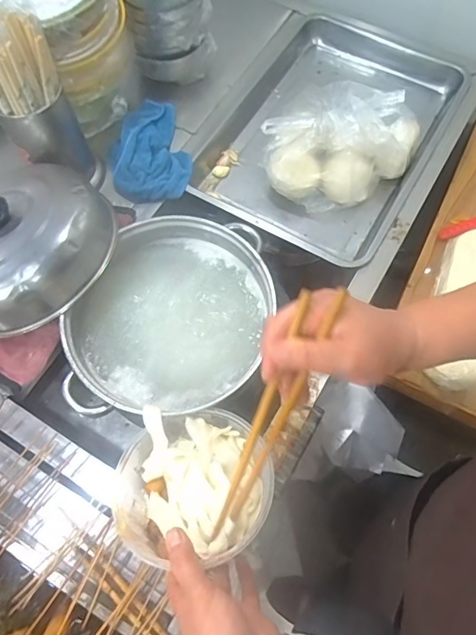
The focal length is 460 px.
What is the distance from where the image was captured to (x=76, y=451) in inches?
23.39

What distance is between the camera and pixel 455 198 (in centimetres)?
83.7

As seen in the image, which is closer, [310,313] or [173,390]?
[310,313]

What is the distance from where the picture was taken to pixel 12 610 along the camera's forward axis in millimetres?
510

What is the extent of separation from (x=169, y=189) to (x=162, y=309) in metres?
0.221

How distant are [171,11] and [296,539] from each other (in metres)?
1.269

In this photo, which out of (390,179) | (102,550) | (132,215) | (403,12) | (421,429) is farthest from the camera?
(421,429)

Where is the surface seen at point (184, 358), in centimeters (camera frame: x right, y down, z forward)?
(-7.1, 5.5, 60.8)

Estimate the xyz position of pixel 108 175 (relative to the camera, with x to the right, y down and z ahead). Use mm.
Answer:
(-215, -235, 760)

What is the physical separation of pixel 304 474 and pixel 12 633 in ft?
1.780

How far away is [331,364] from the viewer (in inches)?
13.52

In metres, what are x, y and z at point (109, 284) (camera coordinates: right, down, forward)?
(-0.185, -0.048, 0.660)

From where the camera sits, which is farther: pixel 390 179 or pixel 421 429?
pixel 421 429

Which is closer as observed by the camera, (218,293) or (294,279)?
(218,293)

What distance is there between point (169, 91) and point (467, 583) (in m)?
0.863

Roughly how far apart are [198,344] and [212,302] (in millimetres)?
63

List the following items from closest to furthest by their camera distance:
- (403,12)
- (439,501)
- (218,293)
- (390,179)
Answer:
(439,501)
(218,293)
(390,179)
(403,12)

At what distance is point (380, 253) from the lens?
697 millimetres

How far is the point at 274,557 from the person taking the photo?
128.0 cm

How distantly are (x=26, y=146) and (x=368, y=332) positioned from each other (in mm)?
566

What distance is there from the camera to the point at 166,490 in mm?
504

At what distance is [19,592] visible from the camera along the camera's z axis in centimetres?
52.7

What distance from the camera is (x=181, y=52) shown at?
2.541 feet
